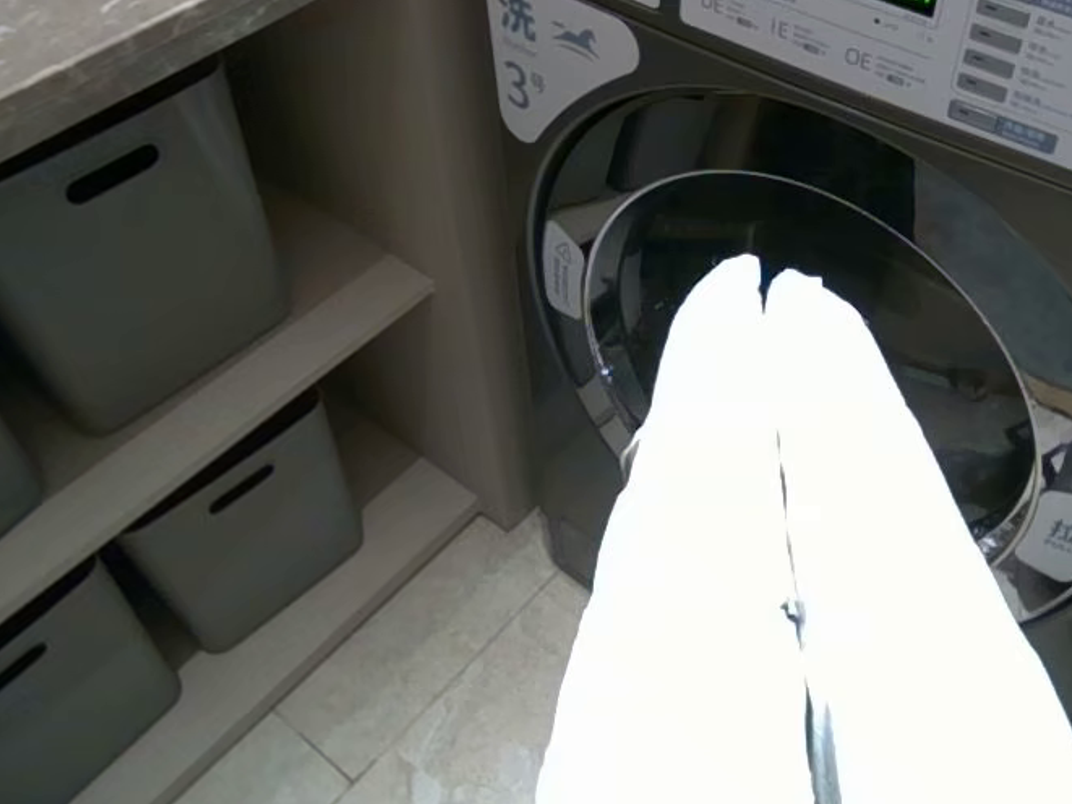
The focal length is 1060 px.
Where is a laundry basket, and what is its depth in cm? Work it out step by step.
Pixel: (106, 239)
Endpoints: (0, 326), (257, 195)
Apparent size = sqrt((257 - 0)^2 + (326 - 195)^2) = 288 px
Physical size ≈ 23.2 cm
Depth = focal length * physical size / apparent size = 1060 * 23.2 / 288 = 85.4 cm
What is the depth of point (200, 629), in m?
1.220
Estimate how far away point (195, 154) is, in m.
0.877
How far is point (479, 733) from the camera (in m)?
1.276
